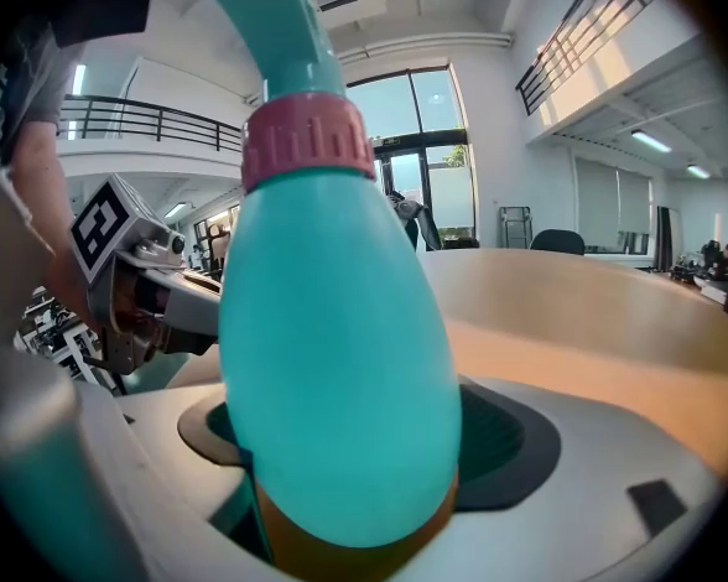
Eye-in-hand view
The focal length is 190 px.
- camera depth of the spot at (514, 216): 277.8 centimetres
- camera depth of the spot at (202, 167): 227.5 centimetres
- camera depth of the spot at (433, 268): 50.3 centimetres
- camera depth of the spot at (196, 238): 571.0 centimetres
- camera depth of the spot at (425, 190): 337.5 centimetres
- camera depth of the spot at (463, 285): 36.2 centimetres
